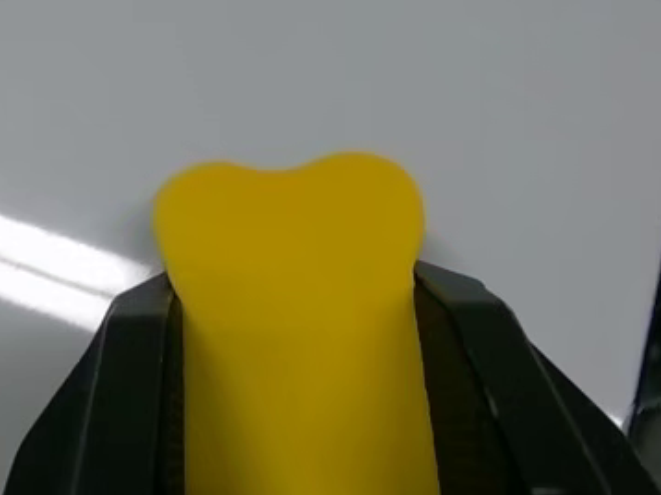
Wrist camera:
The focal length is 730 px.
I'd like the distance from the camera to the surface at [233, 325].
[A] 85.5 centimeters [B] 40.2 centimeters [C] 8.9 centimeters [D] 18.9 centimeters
C
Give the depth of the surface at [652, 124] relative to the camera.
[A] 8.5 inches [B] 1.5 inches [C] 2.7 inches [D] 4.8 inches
D
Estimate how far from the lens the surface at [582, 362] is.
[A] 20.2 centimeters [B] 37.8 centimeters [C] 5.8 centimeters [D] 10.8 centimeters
D
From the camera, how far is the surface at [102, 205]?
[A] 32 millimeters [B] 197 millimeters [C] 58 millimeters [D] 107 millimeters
D
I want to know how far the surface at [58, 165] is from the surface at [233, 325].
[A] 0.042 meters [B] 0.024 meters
A
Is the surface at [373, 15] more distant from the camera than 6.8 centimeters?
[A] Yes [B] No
A
